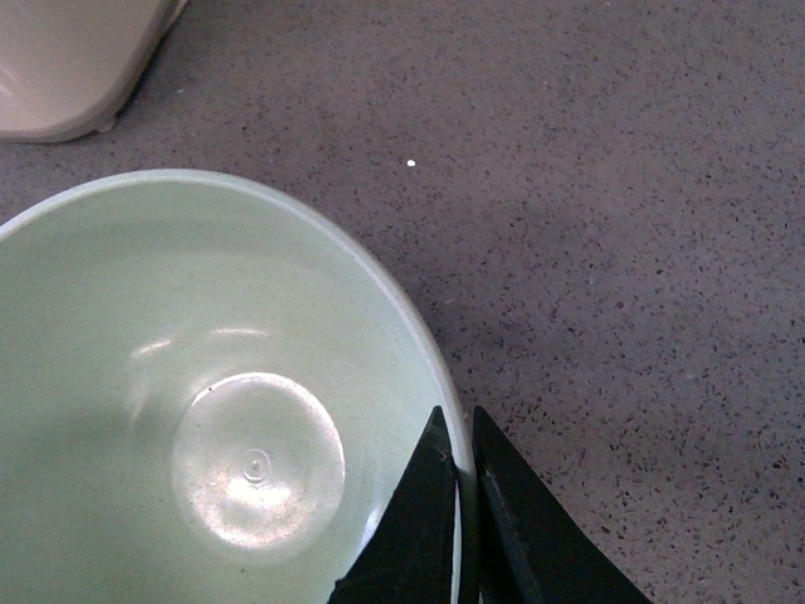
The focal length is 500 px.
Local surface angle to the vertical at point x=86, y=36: 1°
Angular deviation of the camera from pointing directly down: 21°
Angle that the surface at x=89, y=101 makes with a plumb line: 4°
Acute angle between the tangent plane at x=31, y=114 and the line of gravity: 5°
